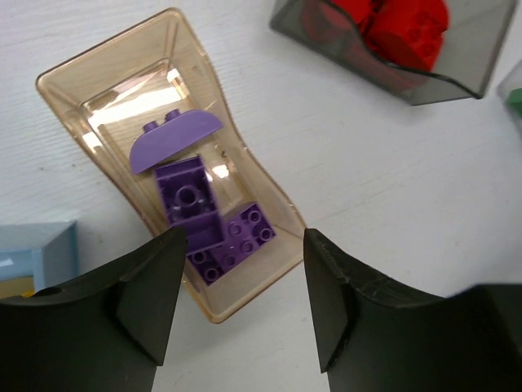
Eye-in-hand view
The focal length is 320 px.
<question>Suppose the robot is aiming for the purple lego near (182, 130) but is positioned above the green lego near (514, 101) by mistake. To fix this, should it move left or right?</question>
<answer>left</answer>
<question>In the camera view, does sliding the green lego near (514, 101) toward the purple lego near (182, 130) mean moving it left or right?</question>
<answer>left</answer>
